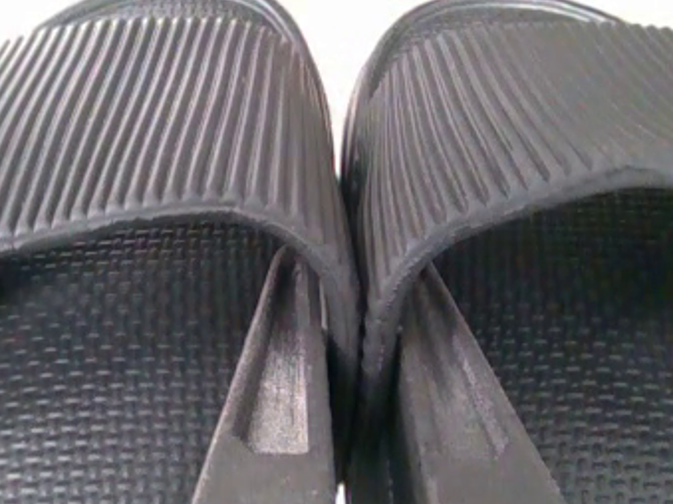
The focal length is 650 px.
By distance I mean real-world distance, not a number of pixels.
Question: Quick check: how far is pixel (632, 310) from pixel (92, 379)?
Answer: 10 cm

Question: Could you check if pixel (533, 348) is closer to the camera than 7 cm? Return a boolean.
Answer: false

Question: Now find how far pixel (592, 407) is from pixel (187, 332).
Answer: 8 cm

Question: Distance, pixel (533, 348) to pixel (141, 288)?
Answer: 8 cm

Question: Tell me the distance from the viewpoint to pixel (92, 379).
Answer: 11 cm

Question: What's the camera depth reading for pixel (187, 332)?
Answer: 12 cm

